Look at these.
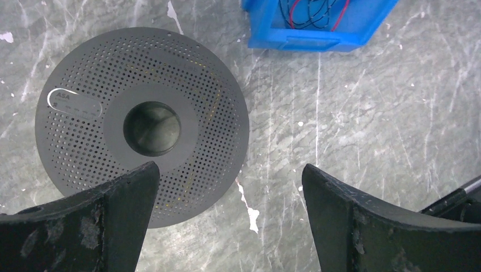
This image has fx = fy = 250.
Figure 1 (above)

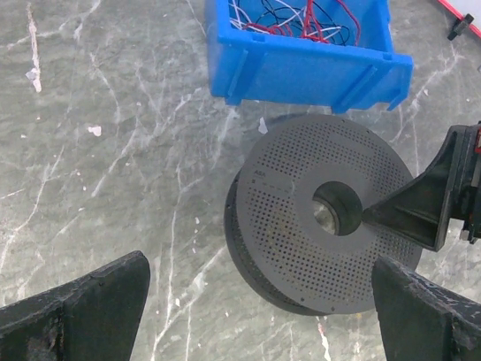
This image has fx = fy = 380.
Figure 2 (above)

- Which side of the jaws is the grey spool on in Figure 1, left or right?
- left
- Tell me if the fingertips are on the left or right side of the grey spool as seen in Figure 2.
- left
